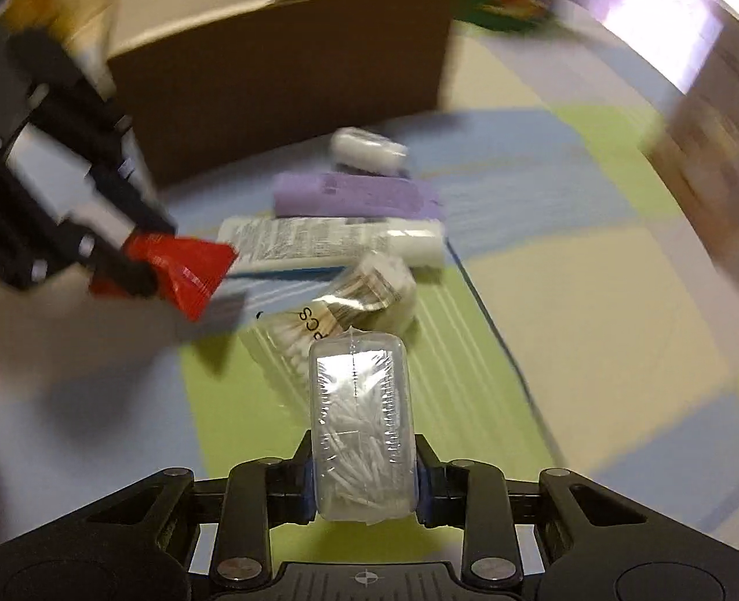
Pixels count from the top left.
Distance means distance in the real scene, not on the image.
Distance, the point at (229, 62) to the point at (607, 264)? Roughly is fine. About 29 cm
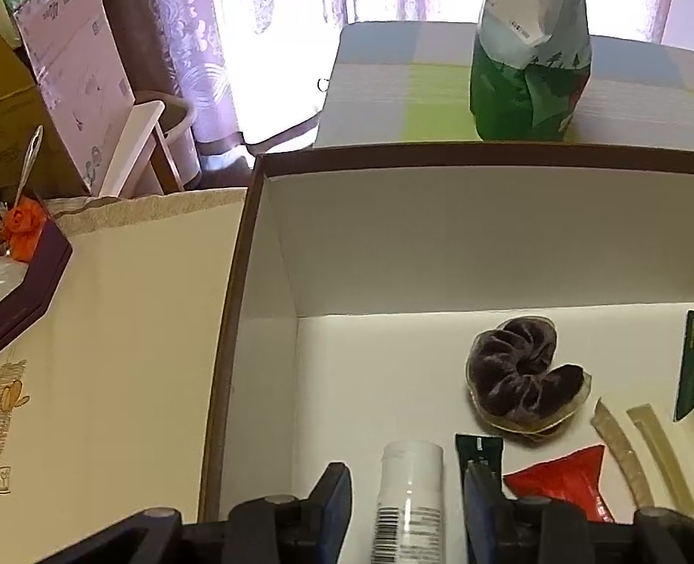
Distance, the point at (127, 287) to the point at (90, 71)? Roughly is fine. About 53 cm
